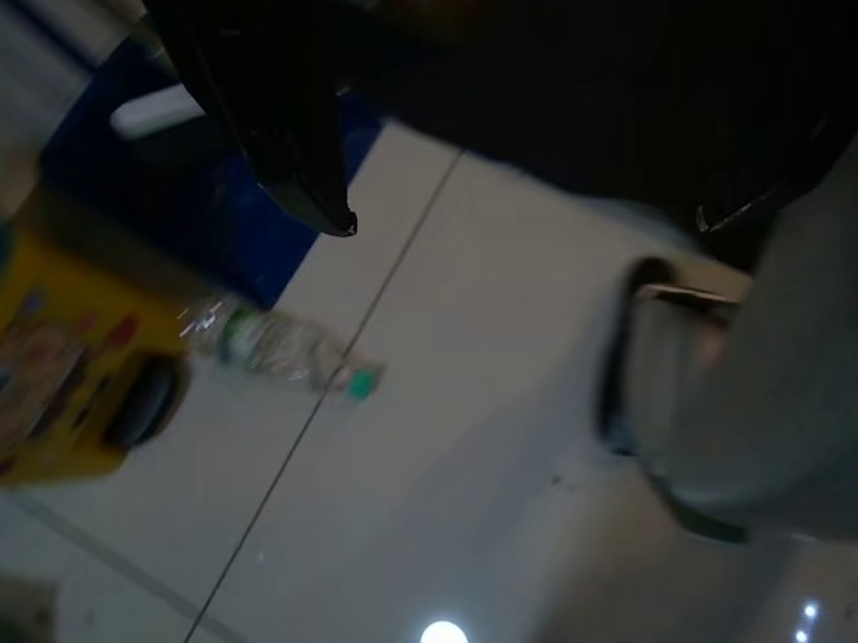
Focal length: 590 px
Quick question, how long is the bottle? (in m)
around 0.22 m
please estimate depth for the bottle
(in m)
around 0.63 m
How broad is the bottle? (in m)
around 0.07 m
